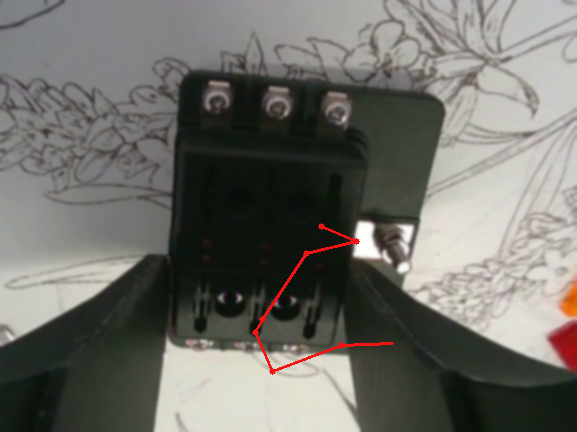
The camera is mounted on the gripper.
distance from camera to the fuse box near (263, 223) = 0.134 m
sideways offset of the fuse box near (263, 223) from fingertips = Right: 0.006 m
